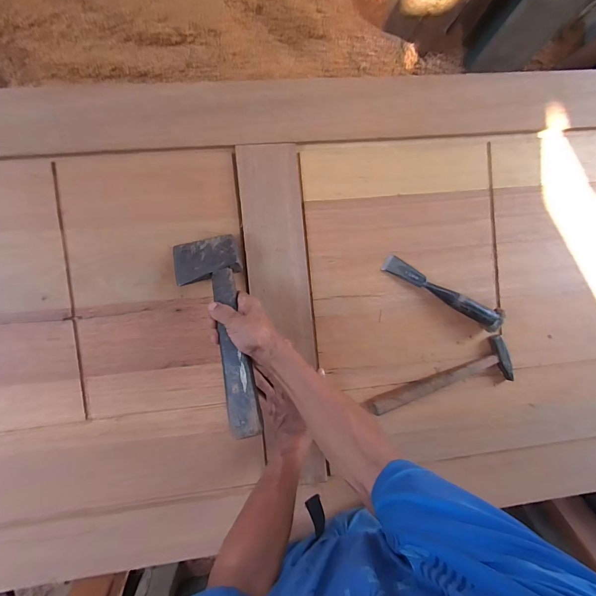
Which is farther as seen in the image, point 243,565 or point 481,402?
point 481,402

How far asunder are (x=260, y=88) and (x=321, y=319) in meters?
0.41

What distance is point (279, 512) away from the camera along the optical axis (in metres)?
0.46

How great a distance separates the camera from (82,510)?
0.60 metres

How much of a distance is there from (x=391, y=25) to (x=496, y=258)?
548 millimetres

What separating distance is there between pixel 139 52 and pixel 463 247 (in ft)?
2.24

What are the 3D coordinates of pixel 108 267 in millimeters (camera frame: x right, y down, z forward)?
(-319, -50, 607)

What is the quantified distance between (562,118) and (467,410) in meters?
0.57

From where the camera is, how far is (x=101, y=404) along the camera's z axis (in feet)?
1.97

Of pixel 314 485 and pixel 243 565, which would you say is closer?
pixel 243 565

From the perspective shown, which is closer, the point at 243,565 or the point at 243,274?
the point at 243,565

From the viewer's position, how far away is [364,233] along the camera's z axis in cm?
64.4

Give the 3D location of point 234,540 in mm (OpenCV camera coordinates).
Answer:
(-77, 297, 409)

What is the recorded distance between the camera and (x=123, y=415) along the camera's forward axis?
1.976ft

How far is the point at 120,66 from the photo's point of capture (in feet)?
2.18

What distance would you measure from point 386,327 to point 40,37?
78.2cm

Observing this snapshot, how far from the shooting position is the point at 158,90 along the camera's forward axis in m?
0.63

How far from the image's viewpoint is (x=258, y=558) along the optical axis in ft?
1.32

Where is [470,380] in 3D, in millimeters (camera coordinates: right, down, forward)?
(335, 161, 651)

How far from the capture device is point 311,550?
42.8cm

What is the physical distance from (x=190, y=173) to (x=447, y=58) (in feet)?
2.25
